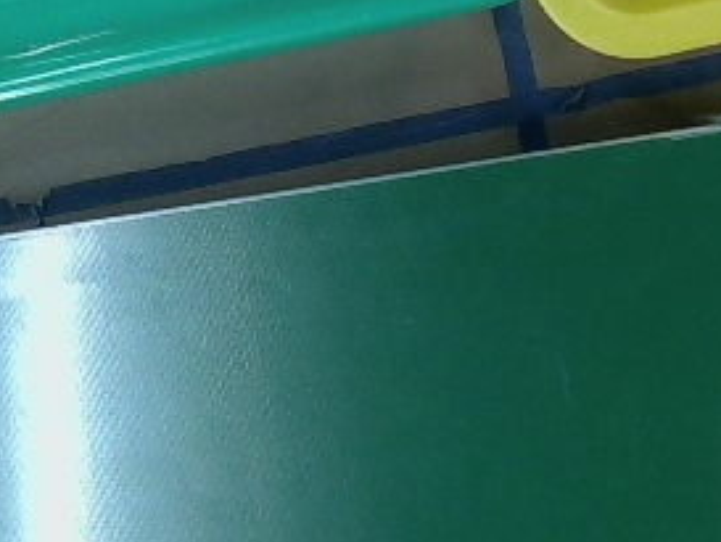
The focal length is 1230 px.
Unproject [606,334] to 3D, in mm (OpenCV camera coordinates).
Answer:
(76, 20, 373)

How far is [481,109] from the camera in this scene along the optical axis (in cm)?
43.8

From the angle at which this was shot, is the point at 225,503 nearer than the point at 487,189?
No

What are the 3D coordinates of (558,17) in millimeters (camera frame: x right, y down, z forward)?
(65, -83, 400)

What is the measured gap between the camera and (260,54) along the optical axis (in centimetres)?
42.2

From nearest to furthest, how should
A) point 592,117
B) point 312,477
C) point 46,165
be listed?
point 312,477 → point 592,117 → point 46,165

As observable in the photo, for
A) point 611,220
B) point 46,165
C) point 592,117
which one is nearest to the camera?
point 611,220

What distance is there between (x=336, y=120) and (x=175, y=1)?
6.9 cm

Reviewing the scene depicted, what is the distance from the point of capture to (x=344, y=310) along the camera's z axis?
15.07 inches

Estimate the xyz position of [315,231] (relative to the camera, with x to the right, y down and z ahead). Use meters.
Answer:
(-0.013, -0.012, 0.380)

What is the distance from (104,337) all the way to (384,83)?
13.2 centimetres

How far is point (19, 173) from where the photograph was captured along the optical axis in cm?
46.3

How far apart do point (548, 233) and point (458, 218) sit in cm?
2.8

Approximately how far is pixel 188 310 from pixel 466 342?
86mm

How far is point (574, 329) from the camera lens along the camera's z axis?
374mm

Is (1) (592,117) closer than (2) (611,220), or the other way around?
(2) (611,220)

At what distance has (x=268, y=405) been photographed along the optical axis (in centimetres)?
39.1

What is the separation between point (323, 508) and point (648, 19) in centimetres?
19.0

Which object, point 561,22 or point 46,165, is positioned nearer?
point 561,22

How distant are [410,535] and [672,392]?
95 mm

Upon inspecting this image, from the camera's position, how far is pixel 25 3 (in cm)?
45.1

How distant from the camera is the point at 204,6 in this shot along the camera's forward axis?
1.452ft

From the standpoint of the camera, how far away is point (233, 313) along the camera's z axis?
0.388 metres
